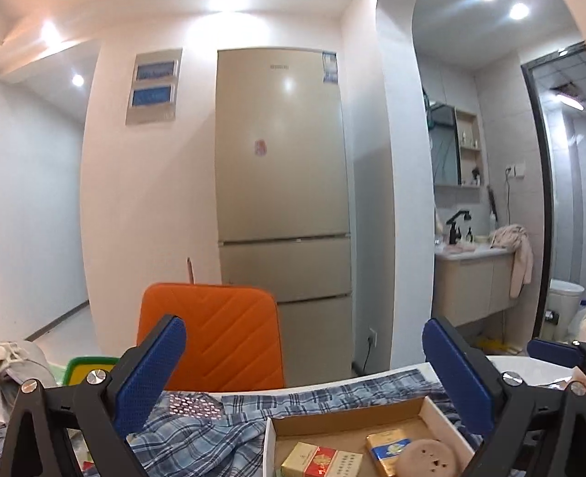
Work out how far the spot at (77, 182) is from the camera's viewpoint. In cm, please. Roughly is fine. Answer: Maybe 275 centimetres.
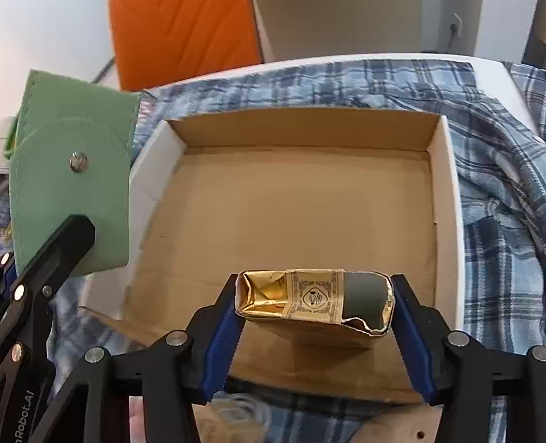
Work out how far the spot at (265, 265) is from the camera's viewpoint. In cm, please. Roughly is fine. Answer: Maybe 20 centimetres.
